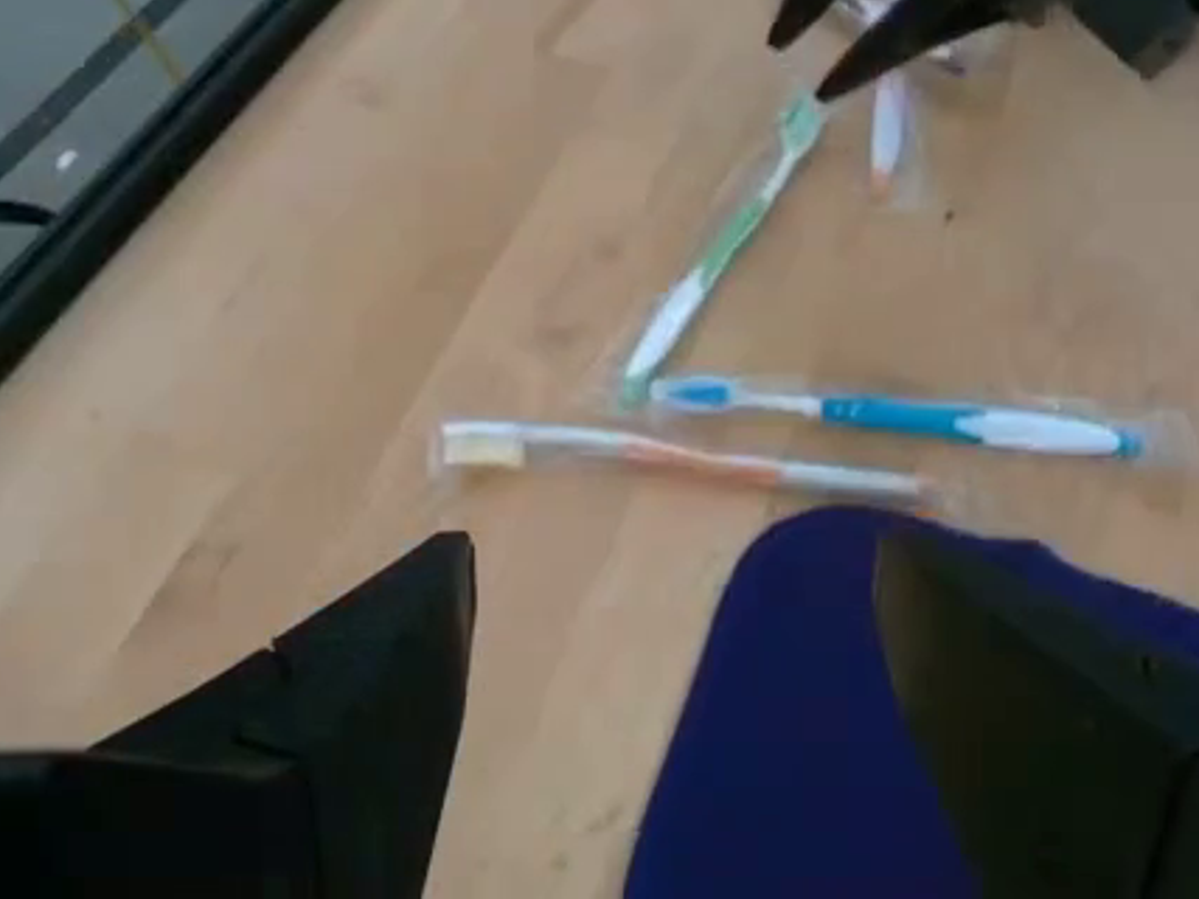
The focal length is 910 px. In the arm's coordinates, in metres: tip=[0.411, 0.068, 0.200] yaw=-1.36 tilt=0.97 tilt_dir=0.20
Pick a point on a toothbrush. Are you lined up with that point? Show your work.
Toothbrush: at (1023, 431)
Spot straight below the gripper: (613, 848)
Offset right in the picture ≈ 0.154 m
Offset up in the picture ≈ 0.139 m
Picture right, in the arm's axes = (cos(yaw), sin(yaw)) = (cos(-1.36), sin(-1.36)) = (0.209, -0.978)
Picture up, in the arm's axes = (-sin(yaw), cos(yaw)) = (0.978, 0.209)
Move = offset right × picture right + offset up × picture up = 0.154 × (0.209, -0.978) + 0.139 × (0.978, 0.209) = (0.168, -0.122) m
Goal = tip + move = (0.411, 0.068) + (0.168, -0.122) = (0.579, -0.054) m
Length of the move = √(0.168² + (-0.122)²) = 0.208 m
Lined up (within 0.02 m)? 0.208 ≥ 0.02, so no
